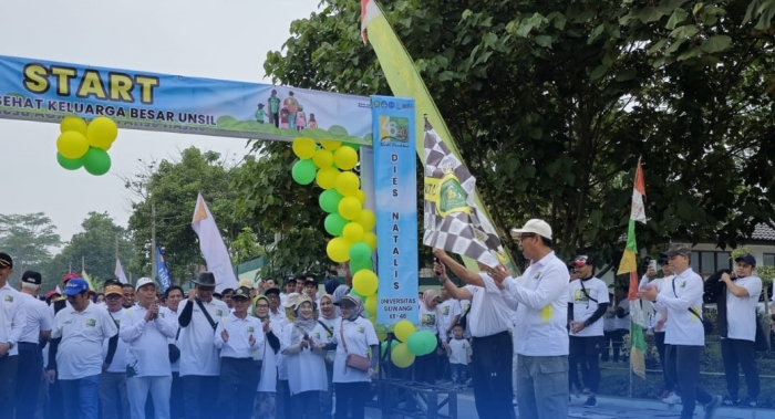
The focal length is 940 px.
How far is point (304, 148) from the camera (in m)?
10.438
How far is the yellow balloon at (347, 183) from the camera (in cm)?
1017.2
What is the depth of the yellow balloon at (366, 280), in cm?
975.8
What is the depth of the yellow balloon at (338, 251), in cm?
1009.4
